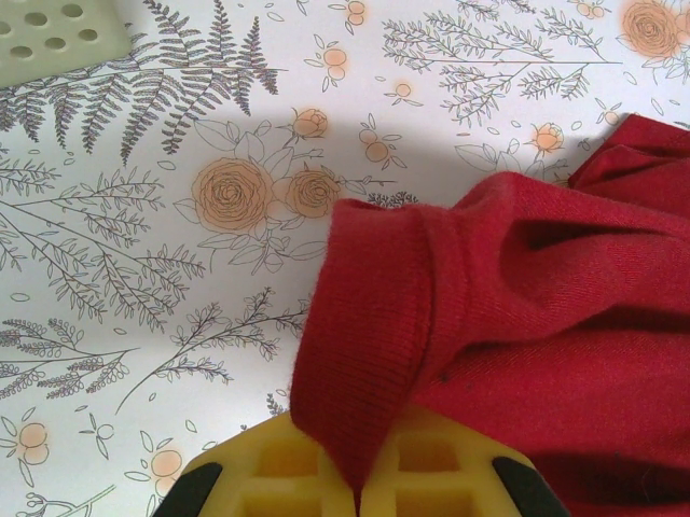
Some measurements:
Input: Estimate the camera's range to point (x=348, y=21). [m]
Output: 0.244
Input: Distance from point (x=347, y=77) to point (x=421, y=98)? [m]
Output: 0.044
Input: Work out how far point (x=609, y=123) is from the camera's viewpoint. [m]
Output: 0.255
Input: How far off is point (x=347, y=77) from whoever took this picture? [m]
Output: 0.236
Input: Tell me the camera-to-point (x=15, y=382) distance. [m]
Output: 0.184
